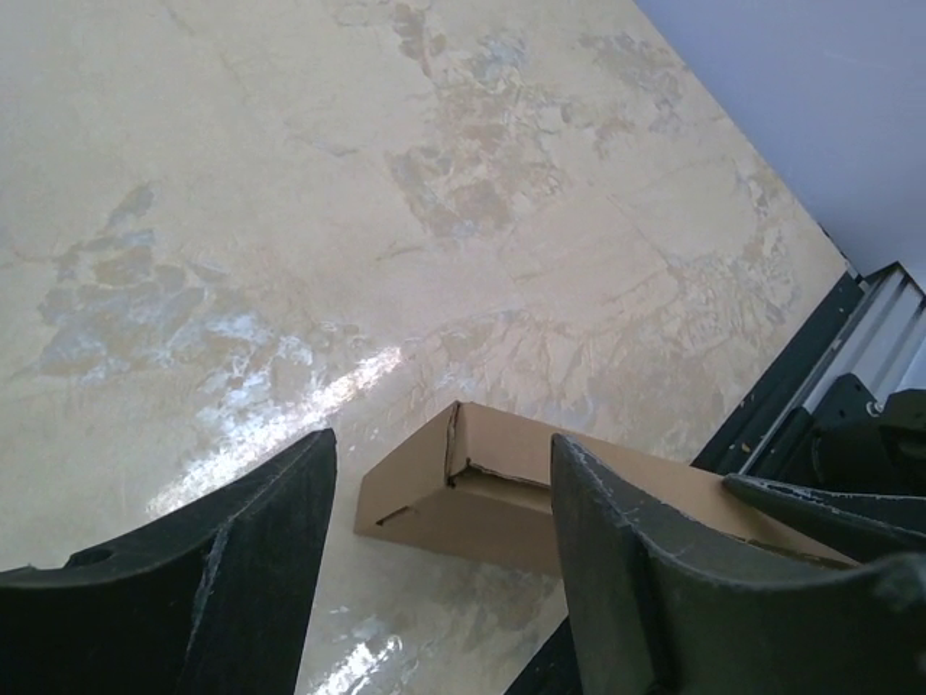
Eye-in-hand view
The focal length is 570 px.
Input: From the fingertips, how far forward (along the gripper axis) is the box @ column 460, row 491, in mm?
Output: 10 mm
